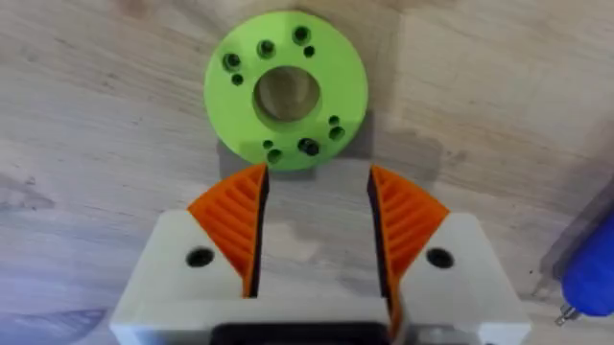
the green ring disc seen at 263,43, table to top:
2.1cm
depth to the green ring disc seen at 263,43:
18.6cm
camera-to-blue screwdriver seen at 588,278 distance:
26.2cm
